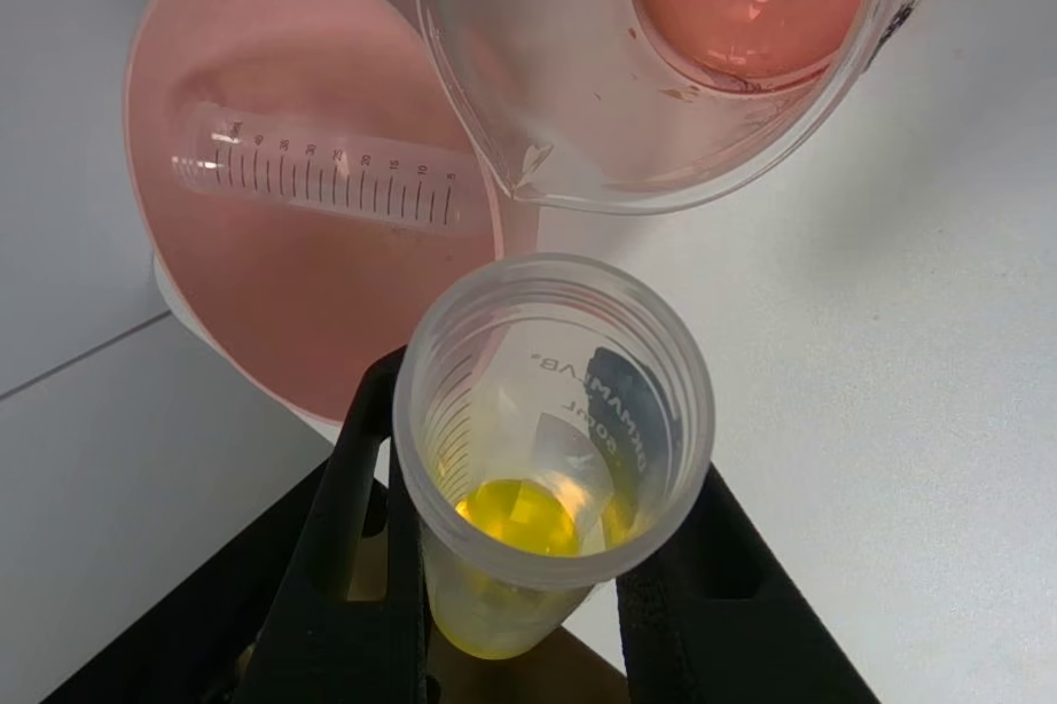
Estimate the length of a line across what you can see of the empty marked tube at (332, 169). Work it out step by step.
True size ≈ 2.6 cm
Edge pixels: (325, 211), (339, 133)
Size in pixels = sqrt((339 - 325)^2 + (211 - 133)^2) = 79 px
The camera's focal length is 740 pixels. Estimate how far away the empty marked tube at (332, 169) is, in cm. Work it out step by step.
Depth = focal length * true size / size in pixels = 740 * 2.6 / 79 = 24.4 cm
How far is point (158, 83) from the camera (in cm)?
24.5
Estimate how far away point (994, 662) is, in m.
0.260
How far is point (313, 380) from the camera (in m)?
0.280
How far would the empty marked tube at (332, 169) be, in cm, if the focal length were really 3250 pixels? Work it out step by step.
Depth = focal length * true size / size in pixels = 3250 * 2.6 / 79 = 107.0 cm
